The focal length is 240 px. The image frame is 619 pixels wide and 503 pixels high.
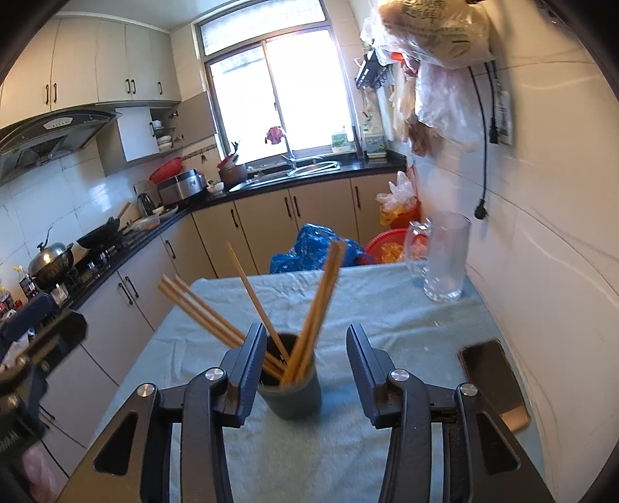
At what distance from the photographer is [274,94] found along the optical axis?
1.571 m

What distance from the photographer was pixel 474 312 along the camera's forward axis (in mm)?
351

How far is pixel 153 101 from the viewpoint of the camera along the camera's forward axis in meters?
1.207

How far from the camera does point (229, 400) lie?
0.067 m

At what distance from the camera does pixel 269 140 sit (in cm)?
153.4

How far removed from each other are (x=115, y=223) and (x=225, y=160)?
3.142 ft

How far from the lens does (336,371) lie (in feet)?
1.086

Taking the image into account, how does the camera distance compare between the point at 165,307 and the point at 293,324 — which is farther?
the point at 165,307

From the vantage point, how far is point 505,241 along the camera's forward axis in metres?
0.416

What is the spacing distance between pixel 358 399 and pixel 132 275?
1205mm

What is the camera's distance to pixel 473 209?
21.88 inches

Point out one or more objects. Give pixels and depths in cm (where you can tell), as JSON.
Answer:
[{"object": "dark phone", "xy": [493, 382], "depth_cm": 22.4}, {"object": "clear glass mug", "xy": [445, 264]}, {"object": "wrinkly pale teal cloth", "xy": [387, 310], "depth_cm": 41.8}, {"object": "dark grey holder cup", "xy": [290, 391], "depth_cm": 22.5}]

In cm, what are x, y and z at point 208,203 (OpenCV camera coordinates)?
(-66.1, -43.4, 148.6)

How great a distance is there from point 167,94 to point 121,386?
2.107 meters

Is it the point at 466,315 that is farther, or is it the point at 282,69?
the point at 282,69

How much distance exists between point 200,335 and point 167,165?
5.926 ft

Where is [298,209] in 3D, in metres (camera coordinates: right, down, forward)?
(-0.044, -0.359, 1.437)
